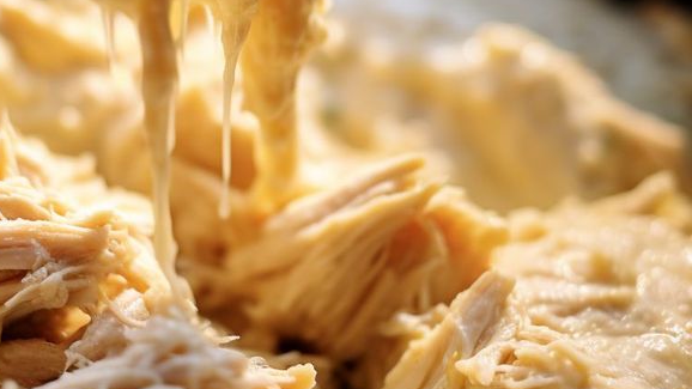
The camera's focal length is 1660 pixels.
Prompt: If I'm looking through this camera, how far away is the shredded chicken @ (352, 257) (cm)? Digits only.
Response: 28.4

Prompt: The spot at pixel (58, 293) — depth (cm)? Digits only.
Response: 25.5

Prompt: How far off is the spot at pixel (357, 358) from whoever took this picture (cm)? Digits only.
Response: 28.9

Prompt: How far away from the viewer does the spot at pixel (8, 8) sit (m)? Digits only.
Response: 0.333

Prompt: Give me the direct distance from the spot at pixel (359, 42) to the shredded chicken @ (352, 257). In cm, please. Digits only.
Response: 8.4

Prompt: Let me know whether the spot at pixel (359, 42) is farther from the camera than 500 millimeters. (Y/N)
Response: N

